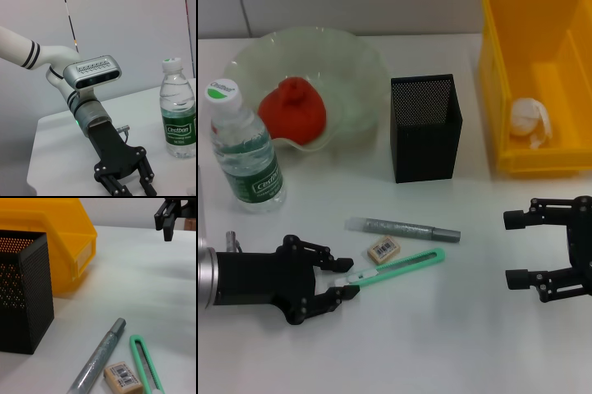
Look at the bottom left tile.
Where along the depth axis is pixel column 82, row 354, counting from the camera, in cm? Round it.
26 cm
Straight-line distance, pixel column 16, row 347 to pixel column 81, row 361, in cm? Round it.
7 cm
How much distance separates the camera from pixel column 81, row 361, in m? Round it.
0.25 m
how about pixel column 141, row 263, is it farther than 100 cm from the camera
no
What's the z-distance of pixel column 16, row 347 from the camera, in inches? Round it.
10 in
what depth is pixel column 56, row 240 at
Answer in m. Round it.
0.32 m
